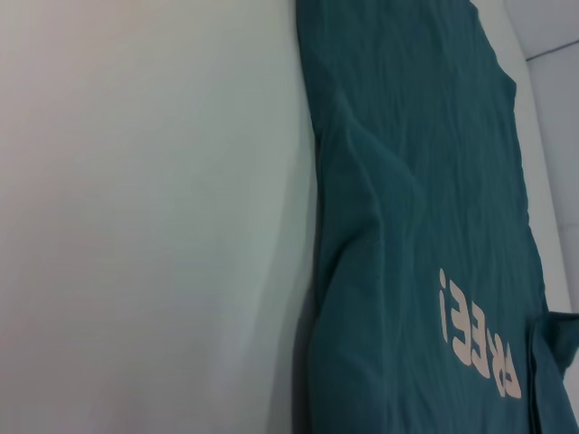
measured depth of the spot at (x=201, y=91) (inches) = 7.7
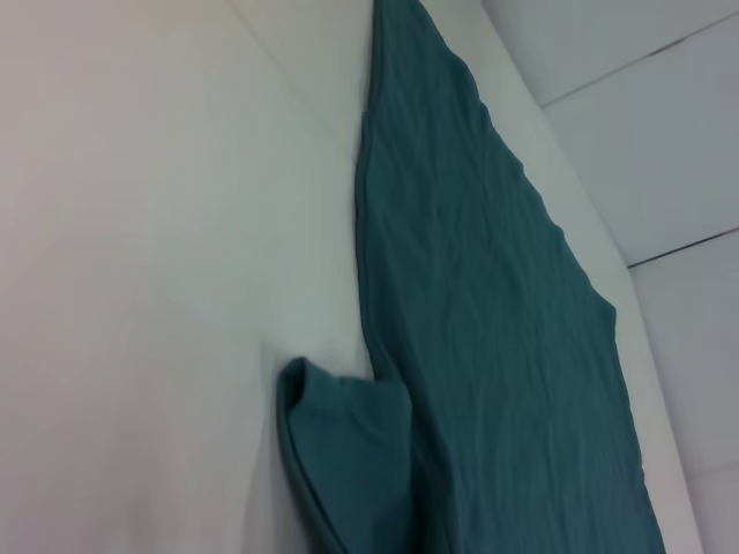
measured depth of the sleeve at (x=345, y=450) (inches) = 10.6
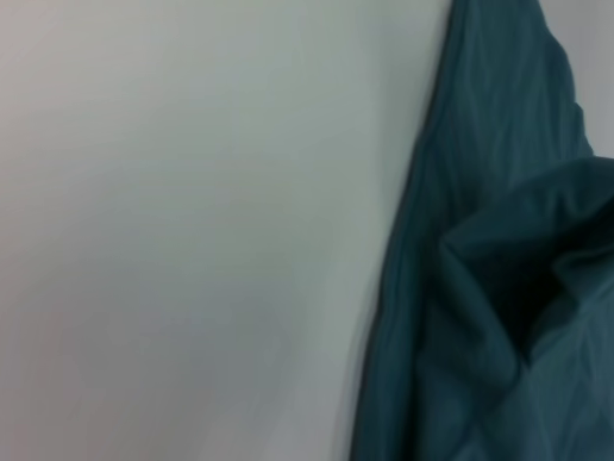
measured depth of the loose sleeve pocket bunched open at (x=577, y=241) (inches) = 10.4
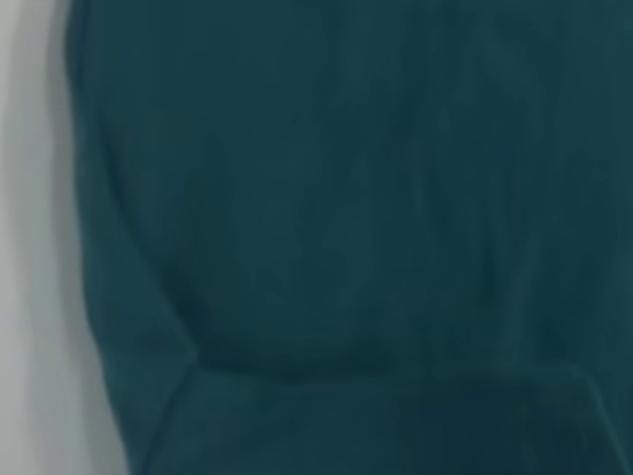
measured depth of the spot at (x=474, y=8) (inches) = 14.0
